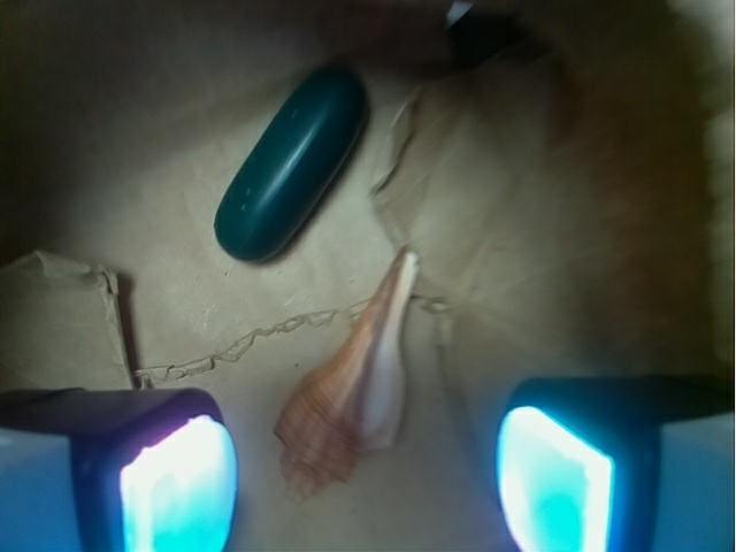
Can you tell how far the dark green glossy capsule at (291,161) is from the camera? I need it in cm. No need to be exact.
12 centimeters
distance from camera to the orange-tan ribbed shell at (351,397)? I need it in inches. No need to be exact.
5 inches
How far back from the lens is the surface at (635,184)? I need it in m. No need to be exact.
0.11 meters
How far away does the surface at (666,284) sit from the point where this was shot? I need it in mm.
113 millimeters
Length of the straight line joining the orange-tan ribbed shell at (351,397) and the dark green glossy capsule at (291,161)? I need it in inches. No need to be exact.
3 inches
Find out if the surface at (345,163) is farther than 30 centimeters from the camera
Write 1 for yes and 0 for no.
0
